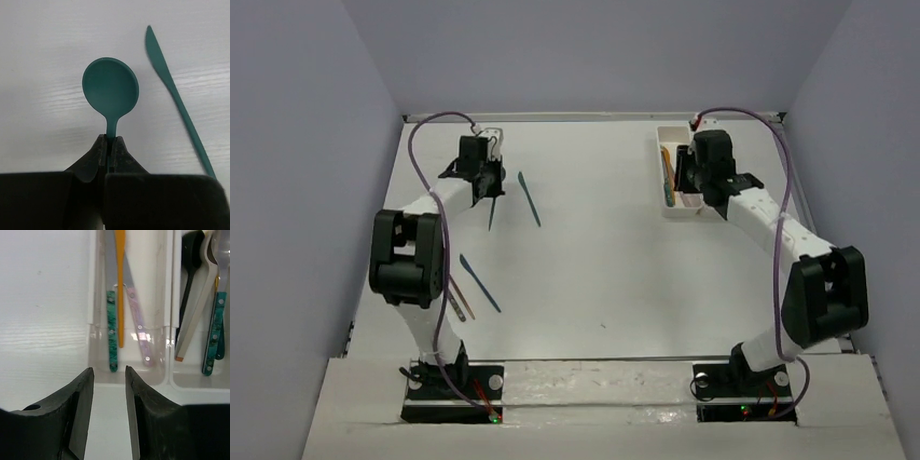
In terms of distance from the camera, by what margin does the teal knife at pixel <175, 96> exceed the teal spoon at pixel <110, 88>?
[A] 8.1 cm
[B] 5.5 cm
B
Any idea how far the teal spoon at pixel <110, 88> is from the teal knife at pixel <175, 96>?
[A] 16.9 cm
[B] 4.2 cm
[C] 8.4 cm
C
Where along the depth axis is the spot at <50, 149>, counting from the camera?
[A] 19.4 cm
[B] 42.7 cm
A
Using depth, how far is the spot at <98, 103> from the spot at <95, 217>?
[A] 5.9 cm
[B] 11.8 cm
[C] 16.6 cm
[D] 8.3 cm
D
Between the spot at <172, 22> and the spot at <98, 103>, which is nearer the lens?
[A] the spot at <172, 22>
[B] the spot at <98, 103>
B
i need the depth for the spot at <19, 163>
[A] 10.1 cm
[B] 19.6 cm
[C] 38.0 cm
B
Tell me the distance from the viewpoint to the spot at <218, 124>.
[A] 11.4 cm
[B] 19.2 cm
B
Can you tell how far the spot at <192, 37> is from the camera?
[A] 30.5 cm
[B] 18.1 cm
B
